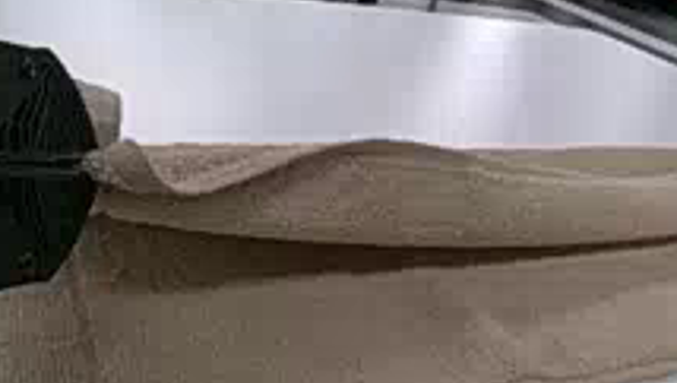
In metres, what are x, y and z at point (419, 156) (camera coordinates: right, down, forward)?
(0.036, -0.016, 0.313)

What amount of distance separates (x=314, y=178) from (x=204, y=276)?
0.195 ft

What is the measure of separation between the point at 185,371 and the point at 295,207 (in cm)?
8.0

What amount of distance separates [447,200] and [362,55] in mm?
330

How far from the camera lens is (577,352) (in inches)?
11.35

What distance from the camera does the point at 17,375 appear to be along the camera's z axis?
0.679ft

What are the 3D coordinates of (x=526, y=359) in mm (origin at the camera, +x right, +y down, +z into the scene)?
(75, 67, 277)

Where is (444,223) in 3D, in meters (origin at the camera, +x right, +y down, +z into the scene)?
(0.048, 0.014, 0.314)

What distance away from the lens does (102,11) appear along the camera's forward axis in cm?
55.4

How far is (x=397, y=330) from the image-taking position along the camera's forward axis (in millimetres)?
273

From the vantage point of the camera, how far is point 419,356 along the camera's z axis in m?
0.263

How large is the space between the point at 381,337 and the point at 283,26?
0.442m

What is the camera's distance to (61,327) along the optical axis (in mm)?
228

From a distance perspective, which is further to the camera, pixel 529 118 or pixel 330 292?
pixel 529 118

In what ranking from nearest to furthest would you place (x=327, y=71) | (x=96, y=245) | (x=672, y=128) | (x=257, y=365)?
1. (x=257, y=365)
2. (x=96, y=245)
3. (x=327, y=71)
4. (x=672, y=128)

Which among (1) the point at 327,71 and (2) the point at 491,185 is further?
(1) the point at 327,71

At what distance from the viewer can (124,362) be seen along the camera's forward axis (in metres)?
0.223

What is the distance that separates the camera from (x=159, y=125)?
0.384 m

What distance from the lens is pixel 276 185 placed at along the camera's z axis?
273 millimetres

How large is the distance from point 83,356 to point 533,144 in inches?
14.70

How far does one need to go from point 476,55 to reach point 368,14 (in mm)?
138

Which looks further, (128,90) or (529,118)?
(529,118)

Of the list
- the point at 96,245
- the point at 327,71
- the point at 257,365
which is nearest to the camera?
the point at 257,365
